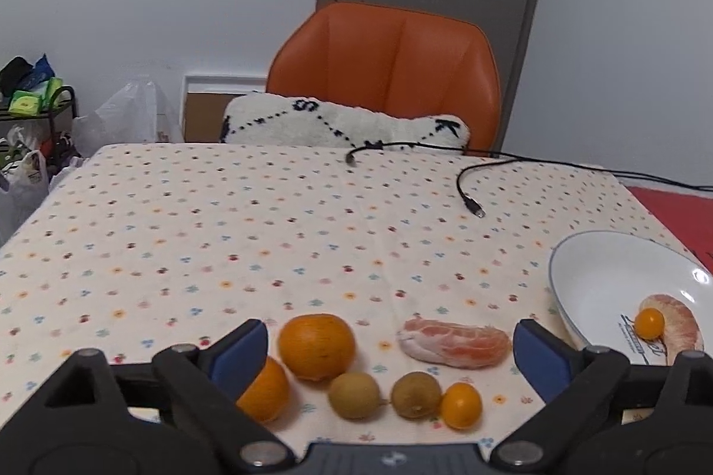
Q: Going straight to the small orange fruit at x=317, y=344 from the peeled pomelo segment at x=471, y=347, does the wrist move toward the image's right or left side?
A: left
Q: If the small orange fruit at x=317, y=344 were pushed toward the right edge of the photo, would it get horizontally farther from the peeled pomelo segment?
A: no
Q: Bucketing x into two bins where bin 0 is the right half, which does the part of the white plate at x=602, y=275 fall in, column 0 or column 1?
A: column 0
